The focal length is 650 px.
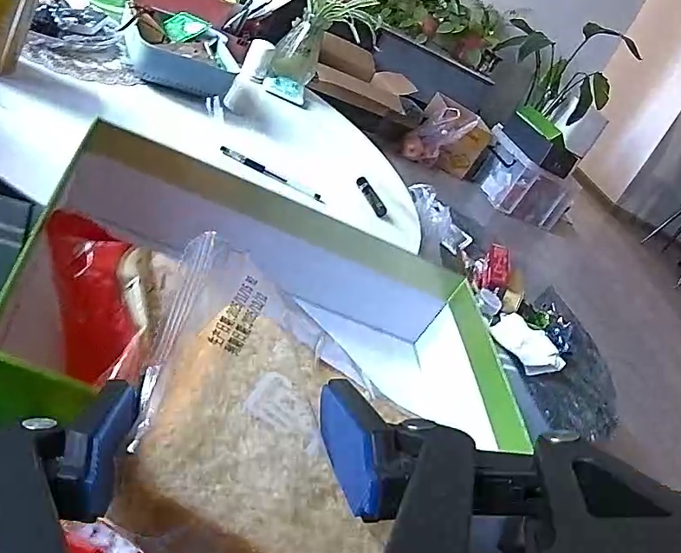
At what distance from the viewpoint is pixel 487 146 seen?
2.552 metres

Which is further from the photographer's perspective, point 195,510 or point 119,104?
point 119,104

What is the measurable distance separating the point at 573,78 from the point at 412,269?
2.722m

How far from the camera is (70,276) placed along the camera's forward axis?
10.25 inches

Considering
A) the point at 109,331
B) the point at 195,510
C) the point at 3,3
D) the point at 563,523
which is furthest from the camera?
the point at 3,3

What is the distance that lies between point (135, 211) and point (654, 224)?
4373 millimetres

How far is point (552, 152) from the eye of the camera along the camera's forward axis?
240.7 cm

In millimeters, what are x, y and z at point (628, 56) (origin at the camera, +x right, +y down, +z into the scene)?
(1814, -1289, 3536)

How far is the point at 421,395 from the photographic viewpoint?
402 mm

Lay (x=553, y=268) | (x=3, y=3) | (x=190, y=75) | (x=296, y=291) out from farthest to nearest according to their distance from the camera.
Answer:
(x=553, y=268), (x=190, y=75), (x=3, y=3), (x=296, y=291)

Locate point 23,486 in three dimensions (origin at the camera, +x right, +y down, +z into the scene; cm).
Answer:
(-4.1, 2.9, 7.7)

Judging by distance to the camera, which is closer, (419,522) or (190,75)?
(419,522)

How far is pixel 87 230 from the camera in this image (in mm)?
273

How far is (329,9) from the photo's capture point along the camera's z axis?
99.7 cm

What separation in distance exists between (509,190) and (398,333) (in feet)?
7.262

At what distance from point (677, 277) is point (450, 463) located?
4.173 m

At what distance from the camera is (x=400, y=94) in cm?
220.2

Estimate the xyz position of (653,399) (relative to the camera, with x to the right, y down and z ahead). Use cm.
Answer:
(116.4, 44.9, 215.5)

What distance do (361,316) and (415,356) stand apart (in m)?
0.047

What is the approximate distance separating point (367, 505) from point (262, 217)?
0.922 ft

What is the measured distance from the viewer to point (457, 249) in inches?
41.76

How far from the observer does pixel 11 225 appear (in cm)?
31.8

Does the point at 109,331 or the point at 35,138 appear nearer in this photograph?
the point at 109,331
